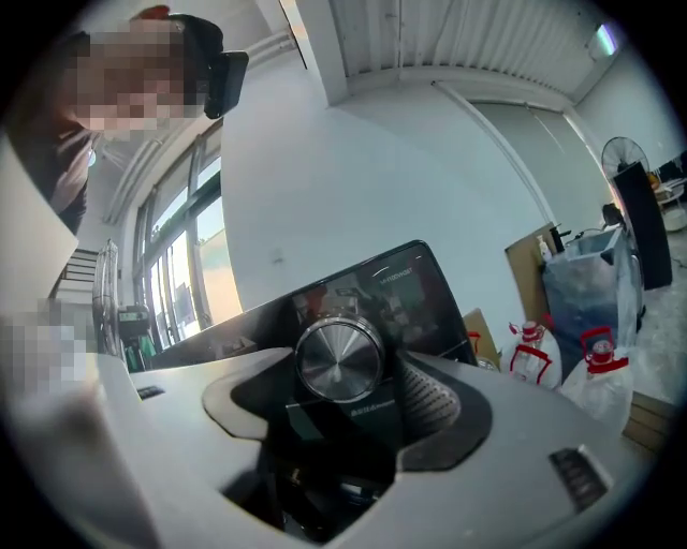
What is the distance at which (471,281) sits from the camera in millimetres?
782

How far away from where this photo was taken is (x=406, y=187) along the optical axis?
2.915 ft

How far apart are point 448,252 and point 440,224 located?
0.17 m

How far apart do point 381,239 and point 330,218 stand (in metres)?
0.33

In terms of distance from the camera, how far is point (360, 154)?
95.7 cm

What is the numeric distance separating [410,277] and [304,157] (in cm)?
129.3

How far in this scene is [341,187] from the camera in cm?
95.4

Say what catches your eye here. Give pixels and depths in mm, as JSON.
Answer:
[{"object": "dial", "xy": [338, 359], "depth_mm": 98}]

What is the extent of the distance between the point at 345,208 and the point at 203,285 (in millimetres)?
1788

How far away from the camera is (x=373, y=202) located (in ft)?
3.00

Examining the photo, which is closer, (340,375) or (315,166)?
(340,375)

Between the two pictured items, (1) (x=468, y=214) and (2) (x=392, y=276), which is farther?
(1) (x=468, y=214)

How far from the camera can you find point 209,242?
1.55m

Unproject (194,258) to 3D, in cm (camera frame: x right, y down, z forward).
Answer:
(-179.7, -16.7, 154.5)

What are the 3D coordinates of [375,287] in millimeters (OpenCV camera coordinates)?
(23, 11, 119)

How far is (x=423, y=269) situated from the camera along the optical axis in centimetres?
11.8

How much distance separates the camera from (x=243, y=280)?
1019 mm

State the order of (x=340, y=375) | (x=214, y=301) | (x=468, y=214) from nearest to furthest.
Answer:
(x=340, y=375)
(x=468, y=214)
(x=214, y=301)
